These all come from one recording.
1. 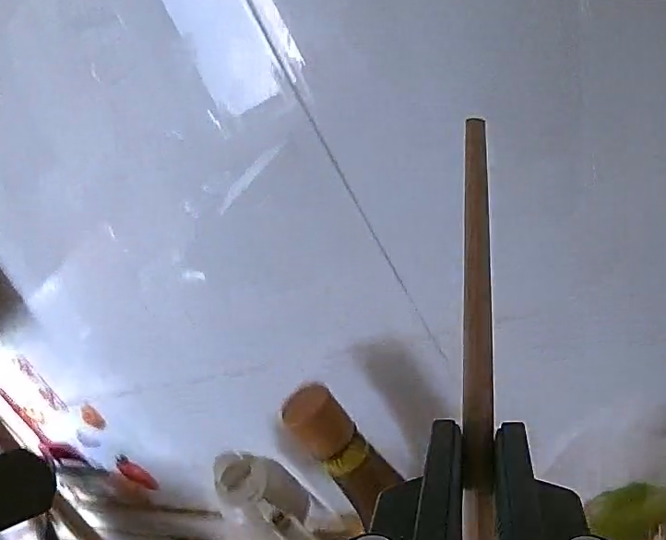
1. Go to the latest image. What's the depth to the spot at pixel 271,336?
Close to 368 mm.
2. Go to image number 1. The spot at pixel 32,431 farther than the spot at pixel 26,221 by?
The spot at pixel 32,431 is 273 mm farther back.
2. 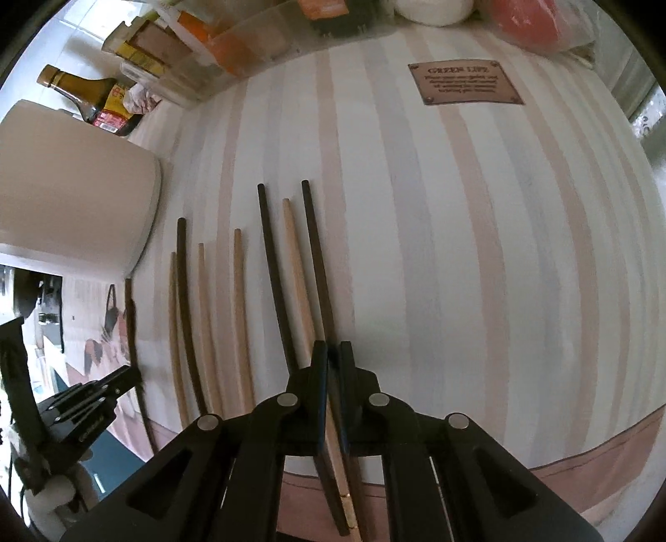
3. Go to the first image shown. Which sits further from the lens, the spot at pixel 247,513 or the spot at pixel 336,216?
The spot at pixel 247,513 is further.
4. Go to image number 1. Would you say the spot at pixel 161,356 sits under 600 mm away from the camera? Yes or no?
yes
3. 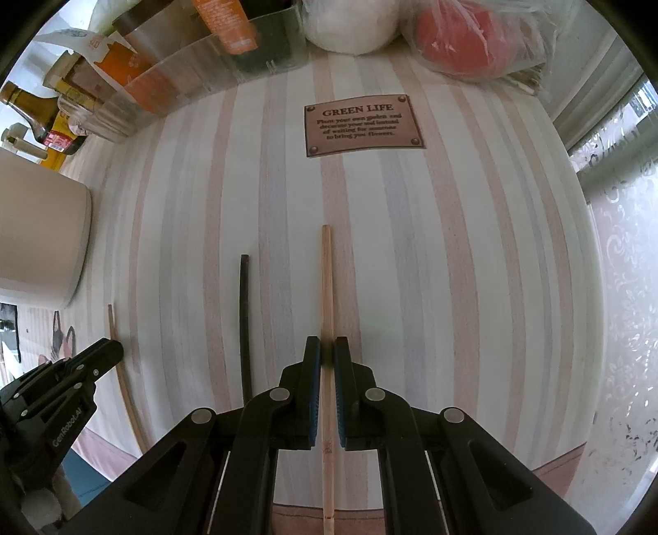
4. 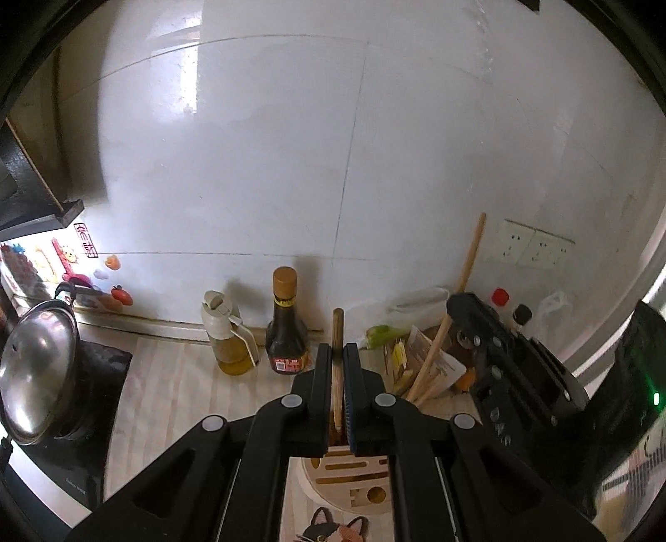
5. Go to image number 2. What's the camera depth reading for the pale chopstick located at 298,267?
Its depth is about 141 mm.
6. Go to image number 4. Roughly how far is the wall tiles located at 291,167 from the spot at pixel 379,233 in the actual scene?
Somewhere around 152 mm.
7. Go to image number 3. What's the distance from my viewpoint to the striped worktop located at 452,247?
Maybe 127 mm.
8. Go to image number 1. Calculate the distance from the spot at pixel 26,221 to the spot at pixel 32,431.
They're about 406 mm apart.
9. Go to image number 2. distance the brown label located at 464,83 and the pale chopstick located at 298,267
Best guess: 167 mm.
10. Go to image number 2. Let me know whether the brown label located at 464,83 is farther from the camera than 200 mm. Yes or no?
no
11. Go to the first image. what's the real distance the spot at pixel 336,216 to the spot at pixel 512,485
Best guess: 213 mm.
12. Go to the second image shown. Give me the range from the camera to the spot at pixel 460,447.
Maybe 52 mm.
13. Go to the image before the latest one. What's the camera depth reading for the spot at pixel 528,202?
The spot at pixel 528,202 sits about 121 mm away.
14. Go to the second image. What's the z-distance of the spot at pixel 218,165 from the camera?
Depth: 174 mm.
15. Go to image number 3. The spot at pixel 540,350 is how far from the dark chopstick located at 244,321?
Approximately 183 mm.
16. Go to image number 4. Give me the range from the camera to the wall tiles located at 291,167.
275 mm.
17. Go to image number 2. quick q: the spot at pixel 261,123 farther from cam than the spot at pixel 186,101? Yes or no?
no
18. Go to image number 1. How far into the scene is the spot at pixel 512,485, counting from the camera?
Its depth is about 92 mm.
